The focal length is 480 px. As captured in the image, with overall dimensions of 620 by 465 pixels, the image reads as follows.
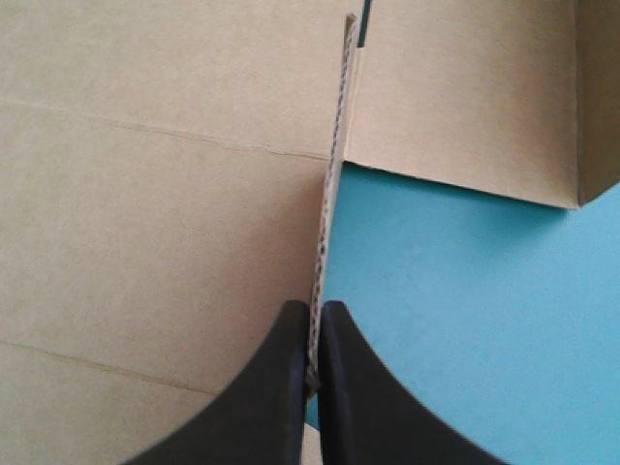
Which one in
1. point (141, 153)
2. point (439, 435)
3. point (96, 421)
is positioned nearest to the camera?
point (439, 435)

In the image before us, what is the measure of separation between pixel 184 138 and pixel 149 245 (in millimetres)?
52

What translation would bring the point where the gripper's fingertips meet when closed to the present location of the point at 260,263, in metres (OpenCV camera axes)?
(-0.021, -0.010, 0.076)

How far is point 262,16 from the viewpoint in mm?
243

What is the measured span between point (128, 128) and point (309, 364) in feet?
0.520

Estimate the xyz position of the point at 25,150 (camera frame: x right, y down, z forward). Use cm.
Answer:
(-12.4, -2.6, 21.1)

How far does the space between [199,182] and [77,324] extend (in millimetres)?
73

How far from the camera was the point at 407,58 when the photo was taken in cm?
23.8

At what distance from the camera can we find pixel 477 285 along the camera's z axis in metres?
0.201

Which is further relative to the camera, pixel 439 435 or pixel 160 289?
pixel 160 289

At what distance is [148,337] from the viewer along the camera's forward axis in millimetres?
186

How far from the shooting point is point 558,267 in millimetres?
205

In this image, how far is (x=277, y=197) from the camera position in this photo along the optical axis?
20.9 centimetres

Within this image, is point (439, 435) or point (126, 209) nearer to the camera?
point (439, 435)

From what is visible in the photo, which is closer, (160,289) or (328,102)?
(160,289)

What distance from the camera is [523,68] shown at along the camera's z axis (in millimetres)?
238

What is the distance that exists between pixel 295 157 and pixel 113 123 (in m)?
0.084

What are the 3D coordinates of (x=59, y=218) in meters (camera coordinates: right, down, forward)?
(-0.104, 0.004, 0.201)

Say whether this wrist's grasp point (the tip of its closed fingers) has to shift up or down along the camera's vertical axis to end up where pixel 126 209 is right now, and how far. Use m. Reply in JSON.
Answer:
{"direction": "up", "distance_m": 0.032}

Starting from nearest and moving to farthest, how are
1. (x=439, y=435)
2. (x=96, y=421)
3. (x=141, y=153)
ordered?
1. (x=439, y=435)
2. (x=96, y=421)
3. (x=141, y=153)

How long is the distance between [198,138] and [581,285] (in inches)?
6.99

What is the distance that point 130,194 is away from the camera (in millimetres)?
206

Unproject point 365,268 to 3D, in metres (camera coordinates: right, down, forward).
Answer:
(0.024, 0.025, 0.200)

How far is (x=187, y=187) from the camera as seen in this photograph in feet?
0.684

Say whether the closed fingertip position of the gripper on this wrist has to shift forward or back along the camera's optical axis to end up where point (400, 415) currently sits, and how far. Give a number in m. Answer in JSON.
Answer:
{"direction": "back", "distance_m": 0.050}

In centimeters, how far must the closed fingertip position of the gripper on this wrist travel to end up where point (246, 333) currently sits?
7.3

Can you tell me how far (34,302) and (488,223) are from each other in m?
0.189
